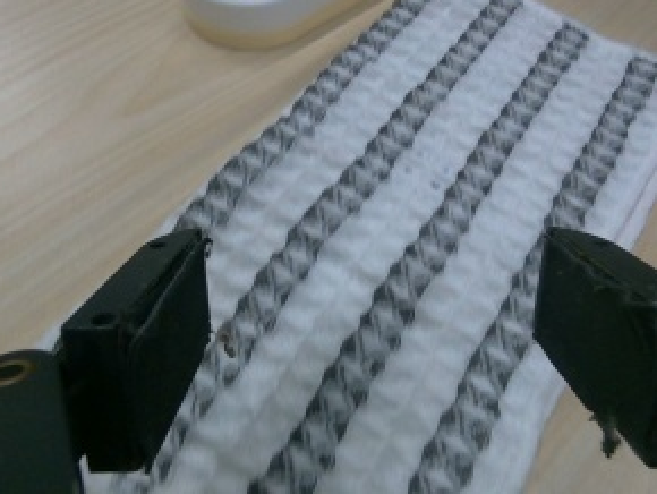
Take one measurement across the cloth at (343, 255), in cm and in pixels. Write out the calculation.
Physical span ≈ 12.8 cm
Edges: (200, 190), (534, 342)
Span in the image = √((534 − 200)² + (342 − 190)²) = 367 px
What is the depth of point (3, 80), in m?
0.21
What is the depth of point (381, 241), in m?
0.18
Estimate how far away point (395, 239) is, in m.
0.18
